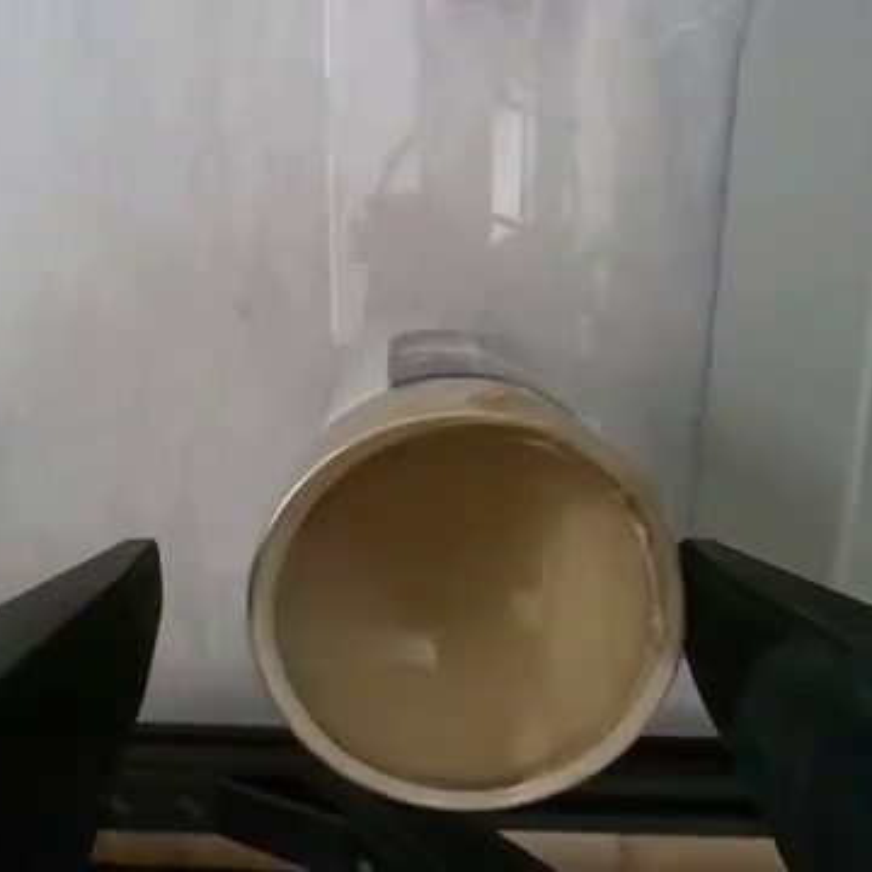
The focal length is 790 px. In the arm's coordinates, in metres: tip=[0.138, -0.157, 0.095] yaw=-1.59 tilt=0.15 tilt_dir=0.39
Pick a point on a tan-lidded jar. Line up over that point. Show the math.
Tan-lidded jar: at (463, 606)
Spot straight below the gripper: (425, 570)
Offset right in the picture ≈ 0.005 m
Offset up in the picture ≈ -0.006 m
Picture right, in the arm's axes = (cos(yaw), sin(yaw)) = (cos(-1.59), sin(-1.59)) = (-0.019, -1.000)
Picture up, in the arm's axes = (-sin(yaw), cos(yaw)) = (1.000, -0.019)
Move = offset right × picture right + offset up × picture up = 0.005 × (-0.019, -1.000) + (-0.006) × (1.000, -0.019) = (-0.006, -0.005) m
Target = tip + move = (0.138, -0.157) + (-0.006, -0.005) = (0.132, -0.162) m
Length of the move = √((-0.006)² + (-0.005)²) = 0.008 m
Lined up before moving (within 0.02 m)? 0.008 < 0.02, so yes
